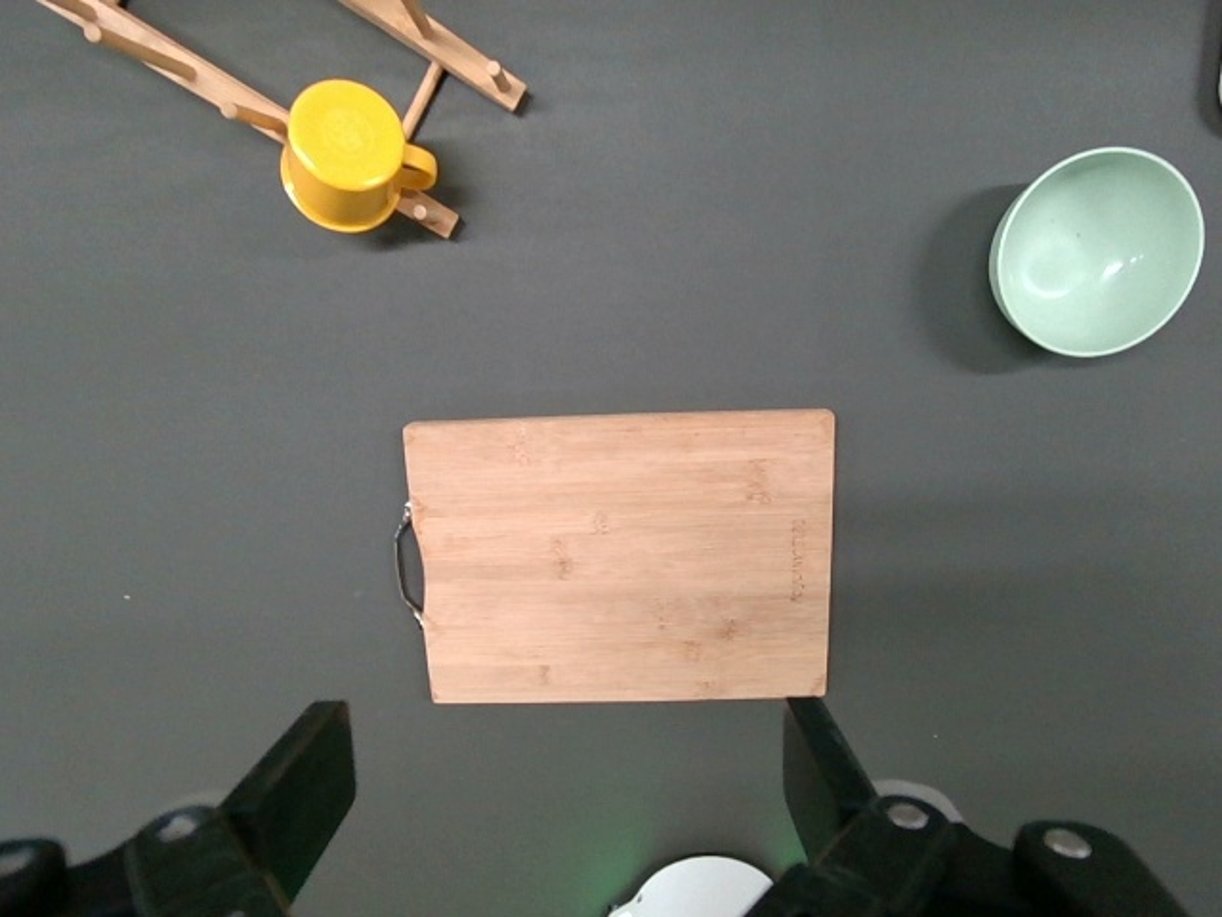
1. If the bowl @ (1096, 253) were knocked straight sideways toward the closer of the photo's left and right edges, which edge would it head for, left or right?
right
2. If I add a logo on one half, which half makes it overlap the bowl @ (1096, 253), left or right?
right
